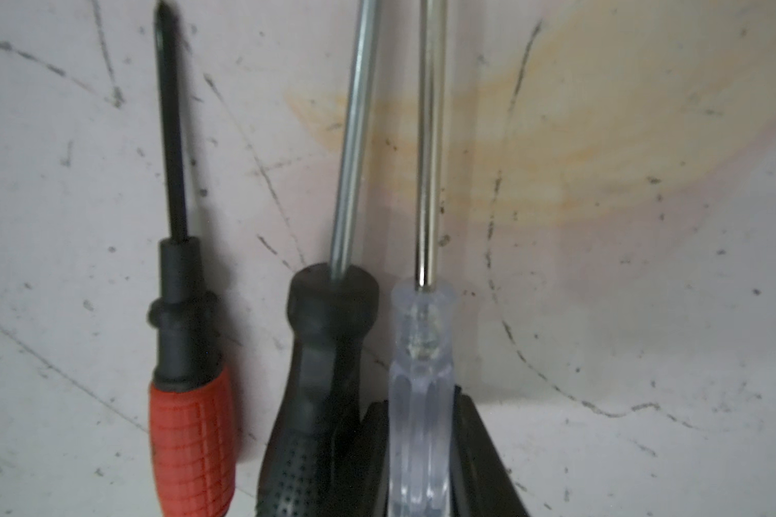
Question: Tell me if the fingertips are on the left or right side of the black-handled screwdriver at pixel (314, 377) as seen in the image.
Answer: right

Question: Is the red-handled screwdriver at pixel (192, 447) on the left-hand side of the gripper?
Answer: Yes.

